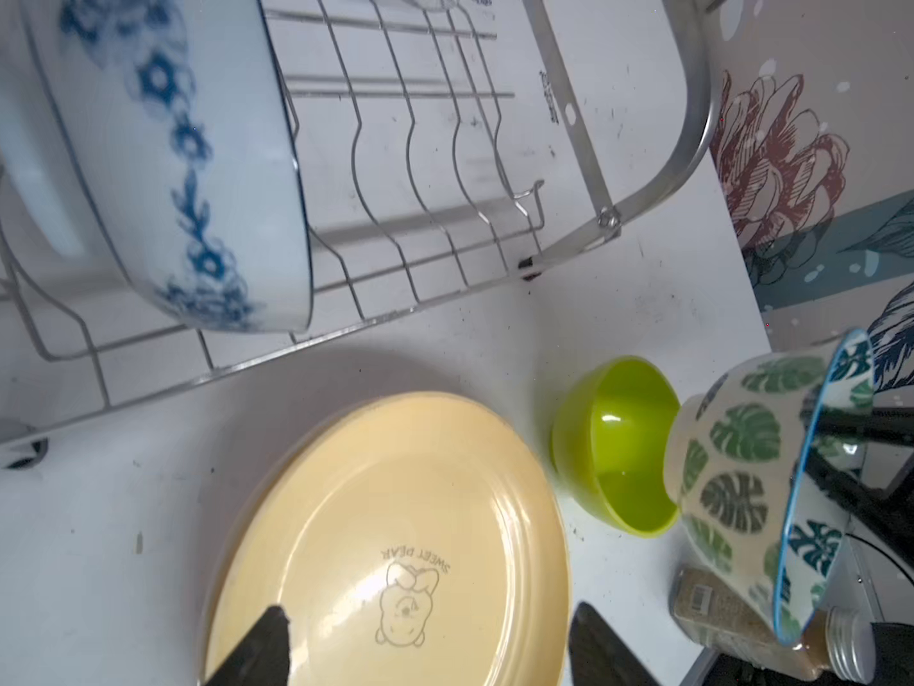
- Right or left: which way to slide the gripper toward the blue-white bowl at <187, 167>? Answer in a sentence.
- The side of the gripper that the blue-white bowl at <187, 167> is on is the left.
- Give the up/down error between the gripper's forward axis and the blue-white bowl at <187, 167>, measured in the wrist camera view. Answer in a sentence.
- In the wrist camera image, the vertical offset of the blue-white bowl at <187, 167> from the gripper's pointing line is 8.3cm up.
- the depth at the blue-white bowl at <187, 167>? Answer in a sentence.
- Relative to the camera, the blue-white bowl at <187, 167> sits at a depth of 9.3cm.
